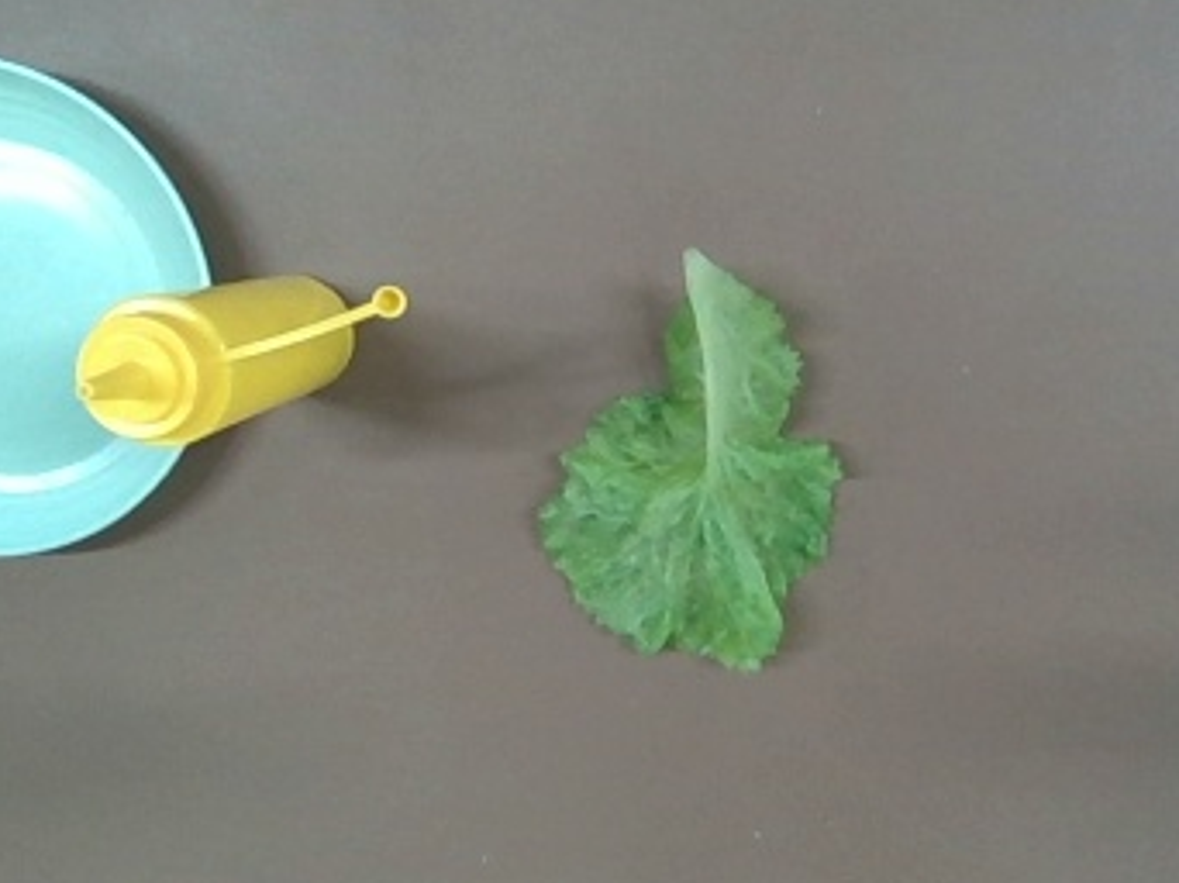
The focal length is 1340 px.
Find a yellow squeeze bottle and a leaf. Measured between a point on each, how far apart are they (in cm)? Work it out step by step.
Yellow squeeze bottle: pixel (180, 363), depth ~ 40.0 cm
Leaf: pixel (684, 519), depth ~ 54.9 cm
Offset in the image plane ~ 15.8 cm
Depth offset = 54.9 - 40.0 = 14.9 cm
Straight-line distance = sqrt(offset in the image plane**2 + depth offset**2) = sqrt(15.8**2 + 14.9**2) = 21.7 cm
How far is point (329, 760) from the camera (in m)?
0.59
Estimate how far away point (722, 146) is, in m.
0.53
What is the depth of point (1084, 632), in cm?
56.8
